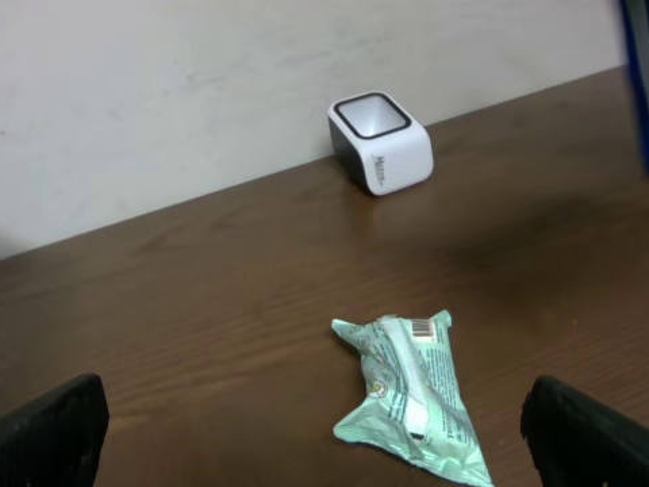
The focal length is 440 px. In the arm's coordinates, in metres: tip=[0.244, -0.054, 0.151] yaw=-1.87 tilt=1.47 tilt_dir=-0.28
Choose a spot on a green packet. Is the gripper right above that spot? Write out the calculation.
Green packet: at (409, 420)
Going straight down, the gripper lands: below the image
Error right in the image ≈ 0.031 m
Error up in the image ≈ 0.083 m
Image right, in the arm's axes = (cos(yaw), sin(yaw)) = (cos(-1.87), sin(-1.87)) = (-0.295, -0.956)
Image up, in the arm's axes = (-sin(yaw), cos(yaw)) = (0.956, -0.295)
Move = error right × image right + error up × image up = 0.031 × (-0.295, -0.956) + 0.083 × (0.956, -0.295) = (0.070, -0.054) m
Target = tip + move = (0.244, -0.054) + (0.070, -0.054) = (0.314, -0.108) m
Length of the move = √(0.070² + (-0.054)²) = 0.088 m
Lined up (within 0.02 m)? 0.088 ≥ 0.02, so no
